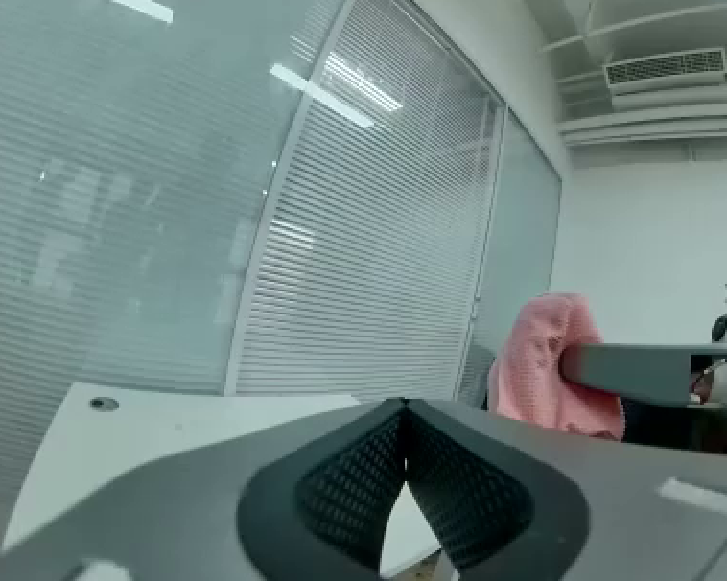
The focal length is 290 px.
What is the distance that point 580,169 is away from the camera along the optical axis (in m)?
2.086

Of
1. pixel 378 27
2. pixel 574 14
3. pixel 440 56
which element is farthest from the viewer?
pixel 574 14

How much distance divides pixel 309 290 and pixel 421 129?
2.745ft

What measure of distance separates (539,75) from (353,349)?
8.762 feet

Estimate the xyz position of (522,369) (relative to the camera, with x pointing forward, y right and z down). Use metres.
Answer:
(0.152, 0.092, 0.048)

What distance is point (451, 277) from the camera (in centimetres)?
131.8

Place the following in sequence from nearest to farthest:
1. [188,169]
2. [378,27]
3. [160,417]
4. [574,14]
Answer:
[160,417], [188,169], [378,27], [574,14]

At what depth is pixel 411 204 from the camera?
1130mm

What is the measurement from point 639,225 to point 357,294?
7.863 ft

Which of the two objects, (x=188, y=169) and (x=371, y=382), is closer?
(x=188, y=169)

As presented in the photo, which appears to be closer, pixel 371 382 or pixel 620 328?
pixel 371 382

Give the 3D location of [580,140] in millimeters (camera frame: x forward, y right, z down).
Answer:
(1998, 1967, -1368)

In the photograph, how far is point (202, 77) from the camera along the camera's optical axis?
0.641 metres

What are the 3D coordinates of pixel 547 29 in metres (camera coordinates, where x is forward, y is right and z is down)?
(1.828, 1.736, -2.570)

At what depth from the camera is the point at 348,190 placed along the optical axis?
3.144 feet

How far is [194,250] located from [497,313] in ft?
5.038

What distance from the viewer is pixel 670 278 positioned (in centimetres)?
148.0

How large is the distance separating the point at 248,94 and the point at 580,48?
320.4 cm

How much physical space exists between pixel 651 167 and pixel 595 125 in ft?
2.080

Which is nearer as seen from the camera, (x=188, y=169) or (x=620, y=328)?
(x=188, y=169)

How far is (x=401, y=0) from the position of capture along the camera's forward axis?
0.967 m

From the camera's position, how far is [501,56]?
146.3 centimetres

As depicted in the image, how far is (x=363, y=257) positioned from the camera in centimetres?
102.5
